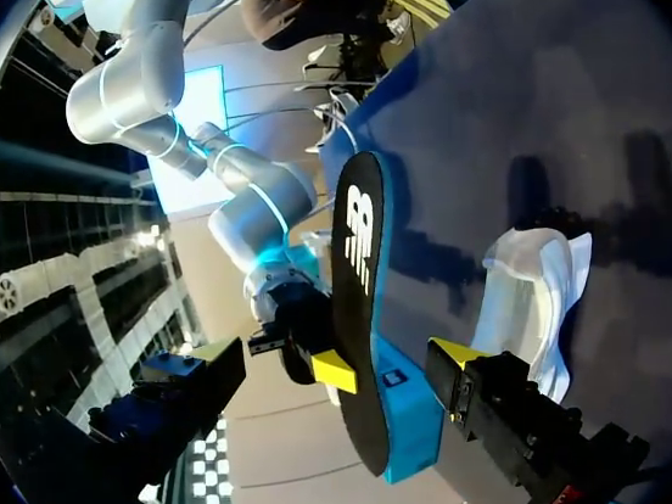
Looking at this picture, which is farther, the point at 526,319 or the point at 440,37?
the point at 440,37

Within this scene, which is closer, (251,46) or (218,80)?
(218,80)

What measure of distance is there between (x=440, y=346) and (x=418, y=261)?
0.415 m

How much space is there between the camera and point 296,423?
2032 millimetres

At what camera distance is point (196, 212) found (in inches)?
78.20

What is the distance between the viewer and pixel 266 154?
6.576 ft

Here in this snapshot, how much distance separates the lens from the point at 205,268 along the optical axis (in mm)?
2161

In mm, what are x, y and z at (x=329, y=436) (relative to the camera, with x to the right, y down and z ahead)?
(-60, 1660, 1886)

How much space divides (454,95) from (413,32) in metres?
1.511

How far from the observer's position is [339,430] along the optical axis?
1.944 m

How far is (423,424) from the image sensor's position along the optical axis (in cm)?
43.9

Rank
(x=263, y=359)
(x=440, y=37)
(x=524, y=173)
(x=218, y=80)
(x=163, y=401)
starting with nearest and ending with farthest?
1. (x=163, y=401)
2. (x=524, y=173)
3. (x=440, y=37)
4. (x=218, y=80)
5. (x=263, y=359)

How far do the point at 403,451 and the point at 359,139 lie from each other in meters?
0.764

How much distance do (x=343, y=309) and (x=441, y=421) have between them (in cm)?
50.6

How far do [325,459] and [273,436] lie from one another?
537mm

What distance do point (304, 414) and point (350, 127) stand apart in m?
2.445

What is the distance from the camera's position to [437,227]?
1.342 feet

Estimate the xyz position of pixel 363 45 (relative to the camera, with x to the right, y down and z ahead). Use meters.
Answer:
(0.224, -1.681, 1.599)

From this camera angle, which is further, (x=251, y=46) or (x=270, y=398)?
(x=270, y=398)

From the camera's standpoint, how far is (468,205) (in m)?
0.329

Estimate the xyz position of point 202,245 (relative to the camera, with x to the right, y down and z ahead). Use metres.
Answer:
(-1.192, -0.053, 2.090)

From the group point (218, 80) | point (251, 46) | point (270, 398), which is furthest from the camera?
point (270, 398)

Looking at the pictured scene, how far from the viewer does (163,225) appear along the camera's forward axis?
18.907 feet
